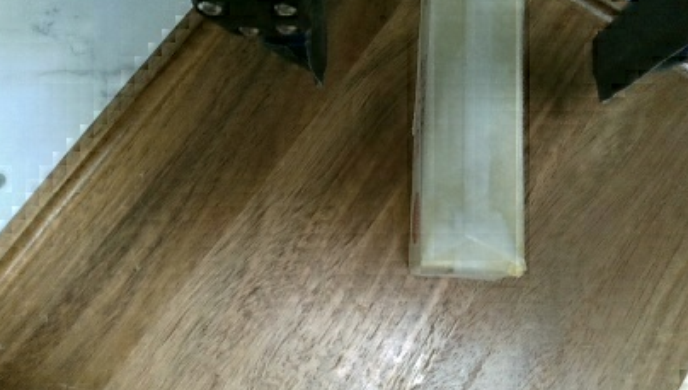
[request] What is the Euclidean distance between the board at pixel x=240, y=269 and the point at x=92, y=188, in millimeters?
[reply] About 65 mm
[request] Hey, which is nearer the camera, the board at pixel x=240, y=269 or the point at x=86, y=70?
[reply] The board at pixel x=240, y=269
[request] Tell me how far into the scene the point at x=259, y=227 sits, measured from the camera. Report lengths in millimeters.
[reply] About 196 mm
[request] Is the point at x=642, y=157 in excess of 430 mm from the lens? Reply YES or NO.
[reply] NO
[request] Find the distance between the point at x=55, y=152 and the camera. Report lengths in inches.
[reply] About 8.5 in
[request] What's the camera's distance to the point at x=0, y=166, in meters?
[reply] About 0.214 m
